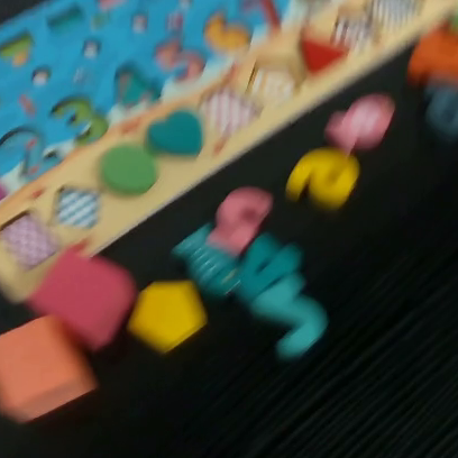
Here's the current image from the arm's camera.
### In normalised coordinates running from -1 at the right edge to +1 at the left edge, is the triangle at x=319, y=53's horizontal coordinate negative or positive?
Negative

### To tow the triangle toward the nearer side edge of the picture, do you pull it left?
No

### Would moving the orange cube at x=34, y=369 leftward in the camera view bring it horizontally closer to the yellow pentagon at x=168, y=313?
No

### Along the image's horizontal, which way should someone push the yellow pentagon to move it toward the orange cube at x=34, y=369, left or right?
Left

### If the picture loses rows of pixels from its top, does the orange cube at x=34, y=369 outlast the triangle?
Yes

